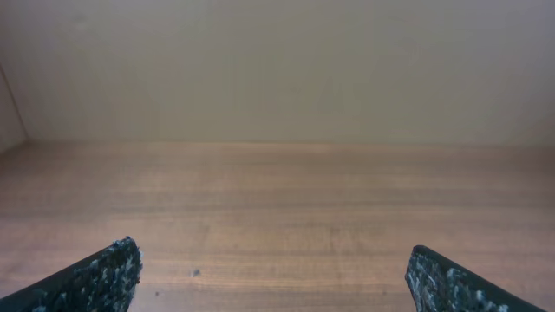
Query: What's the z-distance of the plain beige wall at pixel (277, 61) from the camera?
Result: That's 56.4 cm.
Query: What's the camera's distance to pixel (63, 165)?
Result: Pixel (63, 165) sits about 52.7 cm away.
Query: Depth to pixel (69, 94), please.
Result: Close to 58.7 cm.
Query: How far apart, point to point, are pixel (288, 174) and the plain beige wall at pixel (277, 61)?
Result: Somewhere around 23.1 cm.
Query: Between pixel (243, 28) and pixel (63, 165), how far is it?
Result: Around 42.9 cm, point to point.
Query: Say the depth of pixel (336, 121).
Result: Looks like 62.3 cm.
